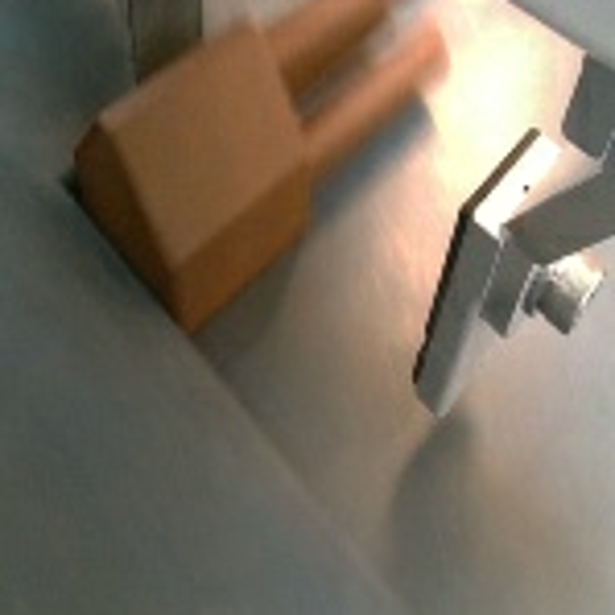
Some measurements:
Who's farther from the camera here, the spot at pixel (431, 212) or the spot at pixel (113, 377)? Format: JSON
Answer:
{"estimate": "spot at pixel (431, 212)"}
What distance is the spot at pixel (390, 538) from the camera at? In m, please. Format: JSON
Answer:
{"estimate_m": 0.127}
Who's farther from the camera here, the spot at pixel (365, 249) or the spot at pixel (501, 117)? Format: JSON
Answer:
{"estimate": "spot at pixel (501, 117)"}
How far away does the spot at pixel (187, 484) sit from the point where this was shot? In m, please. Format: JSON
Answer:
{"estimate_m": 0.091}
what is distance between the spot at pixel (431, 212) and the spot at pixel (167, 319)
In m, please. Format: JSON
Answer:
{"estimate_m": 0.075}
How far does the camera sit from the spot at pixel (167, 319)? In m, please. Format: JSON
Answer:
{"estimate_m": 0.140}
